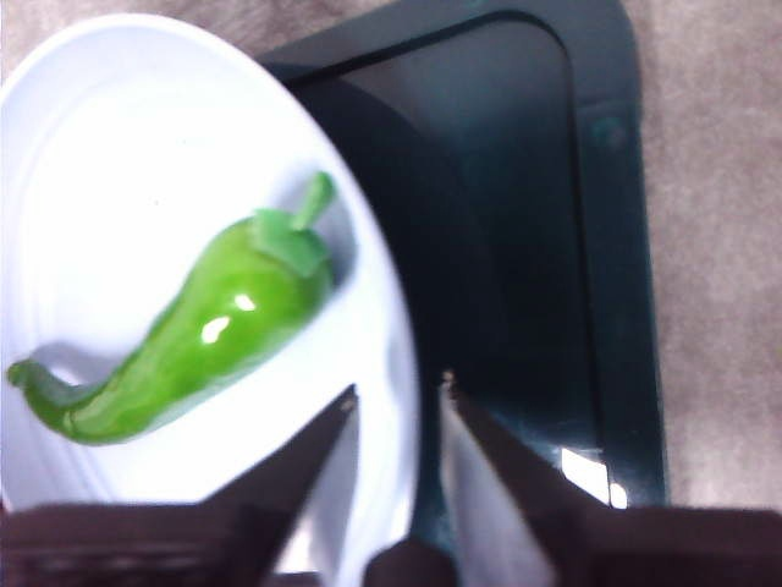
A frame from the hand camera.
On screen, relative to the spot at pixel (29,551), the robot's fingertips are higher.
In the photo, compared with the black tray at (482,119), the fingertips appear lower.
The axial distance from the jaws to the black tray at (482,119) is 3 cm.
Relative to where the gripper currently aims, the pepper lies 3 cm left and 3 cm up.
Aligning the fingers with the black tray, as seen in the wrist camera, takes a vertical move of 6 cm up.
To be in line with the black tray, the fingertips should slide 2 cm right.
